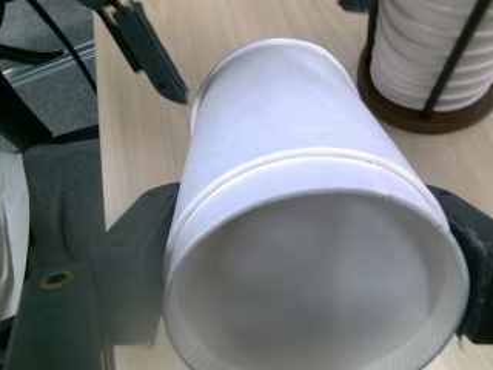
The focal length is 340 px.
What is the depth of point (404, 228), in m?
0.071
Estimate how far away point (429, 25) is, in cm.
18.1
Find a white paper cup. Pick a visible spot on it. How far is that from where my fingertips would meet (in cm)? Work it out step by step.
Where the fingertips would meet: pixel (291, 204), depth ≈ 11.2 cm
White paper cup: pixel (316, 267), depth ≈ 7.7 cm
Forward = object depth − fingertip depth = 7.7 − 11.2 = -3.5 cm
Right of the fingertips ≈ 0.3 cm
Down from the fingertips ≈ 1.2 cm
Straight-line distance = √(forward² + right² + down²) = √((-3.5)² + 0.3² + 1.2²) = 3.7 cm
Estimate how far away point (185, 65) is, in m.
0.313
